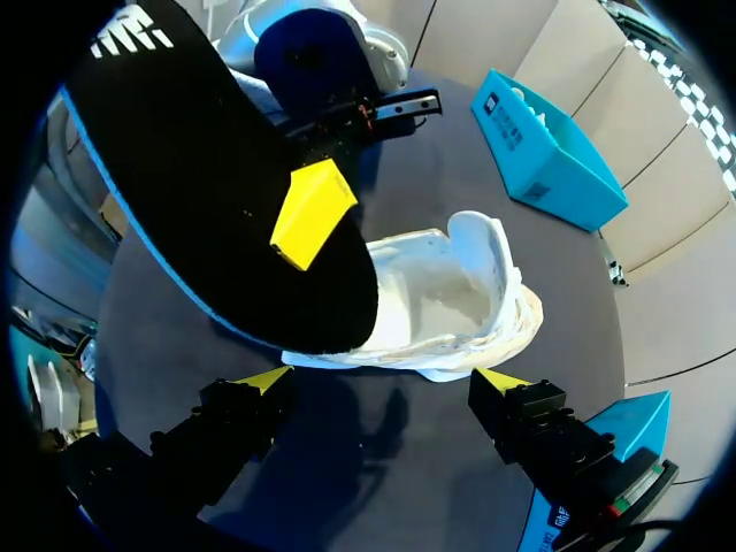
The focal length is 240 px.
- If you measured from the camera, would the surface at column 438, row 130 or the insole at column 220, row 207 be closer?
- the insole at column 220, row 207
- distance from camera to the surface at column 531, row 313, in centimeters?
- around 21.8 centimeters
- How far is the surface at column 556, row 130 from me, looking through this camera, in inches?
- around 19.6 inches
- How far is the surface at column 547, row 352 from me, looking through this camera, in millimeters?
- around 281 millimeters
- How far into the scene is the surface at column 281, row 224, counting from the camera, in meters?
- around 0.079 meters
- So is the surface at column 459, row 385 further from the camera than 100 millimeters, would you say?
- yes
